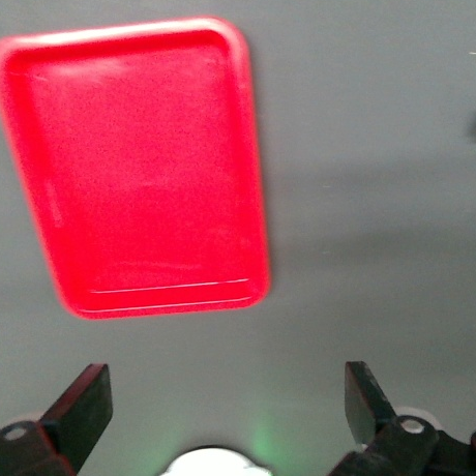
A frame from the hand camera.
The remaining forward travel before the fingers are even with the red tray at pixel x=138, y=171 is 0.326 metres.
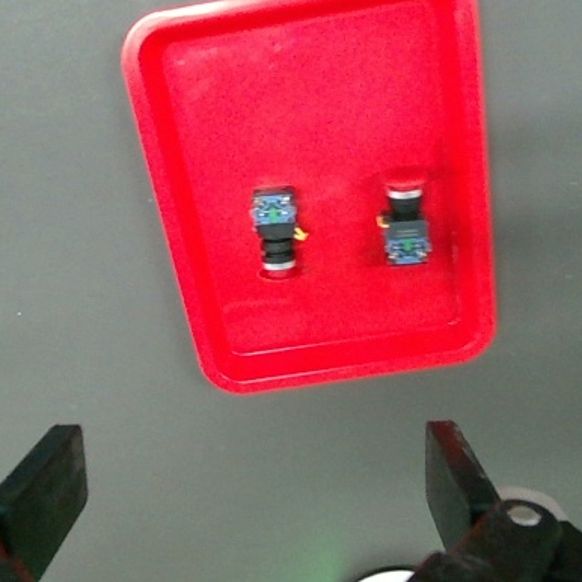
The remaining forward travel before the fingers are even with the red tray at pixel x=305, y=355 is 0.382 metres.
